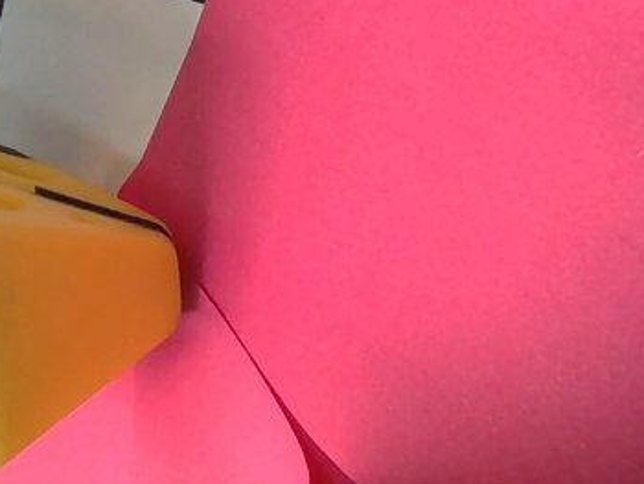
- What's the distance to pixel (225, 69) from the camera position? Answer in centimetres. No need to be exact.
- 11 cm.
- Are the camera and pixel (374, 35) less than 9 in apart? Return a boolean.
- True
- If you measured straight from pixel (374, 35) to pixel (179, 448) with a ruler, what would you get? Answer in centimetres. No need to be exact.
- 7 cm.
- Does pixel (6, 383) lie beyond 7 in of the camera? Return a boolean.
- False
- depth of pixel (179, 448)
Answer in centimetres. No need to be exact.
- 12 cm.
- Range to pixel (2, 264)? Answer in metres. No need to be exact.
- 0.09 m.
